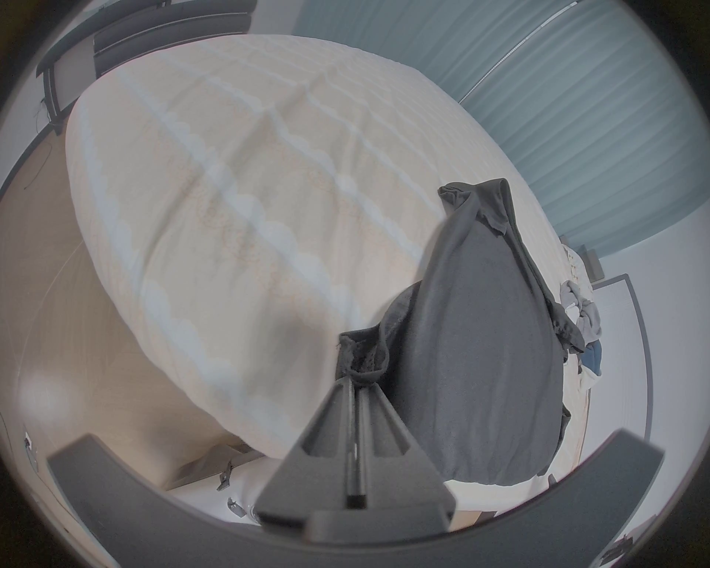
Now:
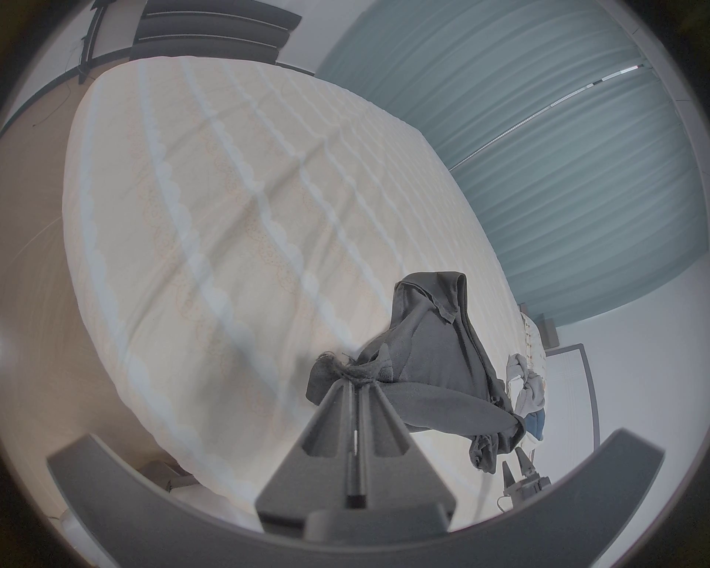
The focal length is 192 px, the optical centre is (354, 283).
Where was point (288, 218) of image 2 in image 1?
[308, 130]
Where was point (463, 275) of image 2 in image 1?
[504, 181]
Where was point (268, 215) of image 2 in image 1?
[285, 129]
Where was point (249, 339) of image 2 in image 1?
[288, 239]
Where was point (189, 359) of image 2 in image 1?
[217, 271]
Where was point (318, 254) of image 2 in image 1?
[348, 158]
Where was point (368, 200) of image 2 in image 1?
[385, 117]
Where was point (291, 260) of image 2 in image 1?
[320, 163]
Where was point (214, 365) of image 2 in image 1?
[248, 274]
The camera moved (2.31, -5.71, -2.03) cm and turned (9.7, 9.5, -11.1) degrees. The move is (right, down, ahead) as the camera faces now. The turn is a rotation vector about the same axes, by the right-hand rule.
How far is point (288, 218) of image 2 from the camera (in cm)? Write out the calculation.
Same point in image 1: (308, 130)
Lens distortion: too large to triangulate
Depth ~ 17.9 cm
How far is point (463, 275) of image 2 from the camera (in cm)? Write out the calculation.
Same point in image 1: (504, 181)
Lens distortion: too large to triangulate
Depth ~ 29.2 cm
